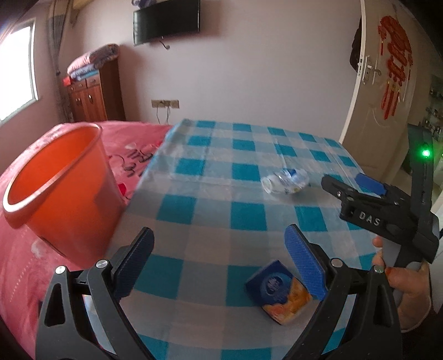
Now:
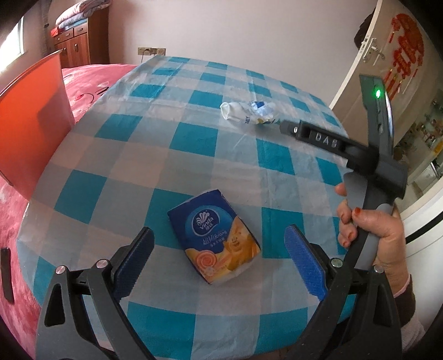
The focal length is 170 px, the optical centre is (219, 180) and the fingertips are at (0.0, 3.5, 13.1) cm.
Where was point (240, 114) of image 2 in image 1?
[280, 187]
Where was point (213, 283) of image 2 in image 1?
[284, 324]
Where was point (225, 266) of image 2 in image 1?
[290, 311]
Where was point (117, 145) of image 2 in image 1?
[183, 229]
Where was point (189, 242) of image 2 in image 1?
[264, 300]
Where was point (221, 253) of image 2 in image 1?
[286, 303]
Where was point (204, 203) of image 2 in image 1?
[270, 272]
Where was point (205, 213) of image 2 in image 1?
[272, 279]
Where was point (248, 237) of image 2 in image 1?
[302, 289]
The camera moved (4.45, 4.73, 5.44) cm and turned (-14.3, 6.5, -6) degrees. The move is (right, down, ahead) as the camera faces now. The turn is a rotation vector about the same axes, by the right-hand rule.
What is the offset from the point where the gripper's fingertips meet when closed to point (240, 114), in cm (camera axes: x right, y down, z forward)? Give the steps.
Same point in image 1: (280, 187)
Lens distortion: too large to triangulate
Depth by eye ≈ 23.3 cm
Right of the camera ≈ 3.1 cm
Down from the camera ≈ -9.7 cm
From the fingertips = (right, down, depth) − fingertips = (3.1, -9.7, 23.3) − (0.0, 3.5, 13.1) = (3.1, -13.2, 10.2) cm
Between the fingers? no
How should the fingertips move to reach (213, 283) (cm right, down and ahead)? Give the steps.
Same point in image 1: (284, 324)
Lens distortion: too large to triangulate
Depth by eye ≈ 11.7 cm
Right of the camera ≈ -0.4 cm
Down from the camera ≈ 8.1 cm
From the fingertips = (right, down, depth) − fingertips = (-0.4, 8.1, 11.7) − (0.0, 3.5, 13.1) = (-0.4, 4.6, -1.4) cm
Between the fingers? no
